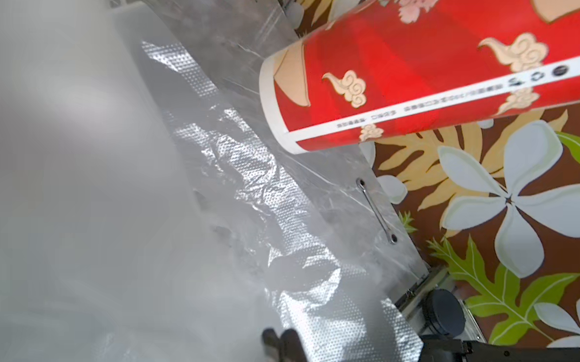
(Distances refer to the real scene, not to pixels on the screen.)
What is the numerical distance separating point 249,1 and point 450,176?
1.881ft

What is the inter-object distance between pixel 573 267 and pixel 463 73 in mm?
613

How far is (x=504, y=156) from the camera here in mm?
607

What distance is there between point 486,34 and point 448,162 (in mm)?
603

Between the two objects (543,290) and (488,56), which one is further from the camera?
(543,290)

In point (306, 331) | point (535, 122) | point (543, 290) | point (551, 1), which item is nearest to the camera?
point (551, 1)

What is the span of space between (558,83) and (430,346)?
0.368 meters

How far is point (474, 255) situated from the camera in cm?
68.5

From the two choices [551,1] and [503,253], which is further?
[503,253]

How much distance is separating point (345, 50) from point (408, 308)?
572mm

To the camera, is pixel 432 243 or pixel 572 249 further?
pixel 432 243

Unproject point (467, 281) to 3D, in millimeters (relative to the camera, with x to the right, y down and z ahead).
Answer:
(363, 191, 708)

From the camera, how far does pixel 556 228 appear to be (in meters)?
0.577

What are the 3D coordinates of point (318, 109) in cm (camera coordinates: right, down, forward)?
(1.5, -3.6, 17.7)

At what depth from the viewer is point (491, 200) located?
0.637m

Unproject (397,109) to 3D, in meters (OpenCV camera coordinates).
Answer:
(0.051, -0.032, 0.159)

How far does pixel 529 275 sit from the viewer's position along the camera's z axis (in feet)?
2.044

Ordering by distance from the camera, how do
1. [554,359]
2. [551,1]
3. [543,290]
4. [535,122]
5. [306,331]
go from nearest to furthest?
[551,1], [306,331], [554,359], [535,122], [543,290]

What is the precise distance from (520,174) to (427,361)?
0.368 metres

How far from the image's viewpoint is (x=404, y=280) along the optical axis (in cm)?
65.4

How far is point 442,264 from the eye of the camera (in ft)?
2.425

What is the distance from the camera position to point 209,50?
0.609 meters

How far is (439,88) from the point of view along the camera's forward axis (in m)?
0.145
